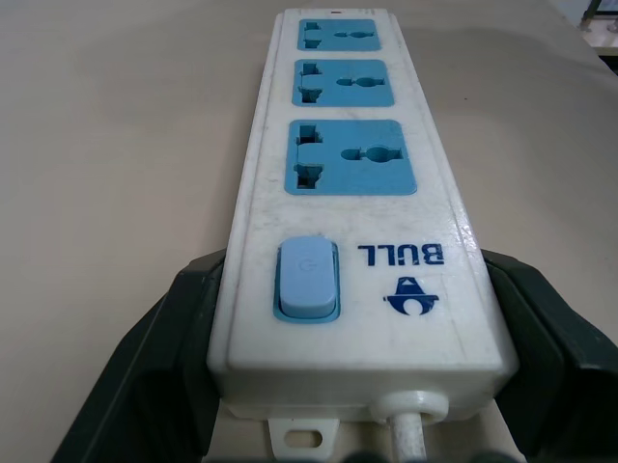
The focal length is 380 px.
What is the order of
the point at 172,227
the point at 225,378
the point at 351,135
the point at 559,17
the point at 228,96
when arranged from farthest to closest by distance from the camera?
1. the point at 559,17
2. the point at 228,96
3. the point at 172,227
4. the point at 351,135
5. the point at 225,378

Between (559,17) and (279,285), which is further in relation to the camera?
(559,17)

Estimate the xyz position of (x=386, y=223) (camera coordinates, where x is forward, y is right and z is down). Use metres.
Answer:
(0.087, 0.018, -0.002)

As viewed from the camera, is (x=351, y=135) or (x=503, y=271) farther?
(x=351, y=135)

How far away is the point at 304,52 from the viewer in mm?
148

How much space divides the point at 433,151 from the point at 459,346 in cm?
5.8

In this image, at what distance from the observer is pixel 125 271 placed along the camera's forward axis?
0.119m

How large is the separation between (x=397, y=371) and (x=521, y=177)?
11.6 centimetres

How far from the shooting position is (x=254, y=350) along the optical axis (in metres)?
0.066

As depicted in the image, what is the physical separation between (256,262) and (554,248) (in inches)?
4.02

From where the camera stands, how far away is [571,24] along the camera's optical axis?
0.243 m

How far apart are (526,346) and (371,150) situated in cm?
6.2

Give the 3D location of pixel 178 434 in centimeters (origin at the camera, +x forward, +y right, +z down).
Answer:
(6.6, -2.3, 3.5)

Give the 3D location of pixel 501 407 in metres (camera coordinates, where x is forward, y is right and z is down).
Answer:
(0.073, 0.037, 0.034)

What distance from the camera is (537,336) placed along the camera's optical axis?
64mm

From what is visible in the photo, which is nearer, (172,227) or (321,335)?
(321,335)

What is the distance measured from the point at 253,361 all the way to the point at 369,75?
107mm

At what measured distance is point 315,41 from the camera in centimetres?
15.6

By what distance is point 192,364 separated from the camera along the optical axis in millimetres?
63

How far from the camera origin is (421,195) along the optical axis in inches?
3.66

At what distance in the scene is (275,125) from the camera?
0.376ft

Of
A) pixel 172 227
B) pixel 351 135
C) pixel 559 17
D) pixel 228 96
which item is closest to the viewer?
pixel 351 135

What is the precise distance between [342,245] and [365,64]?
8.7 cm
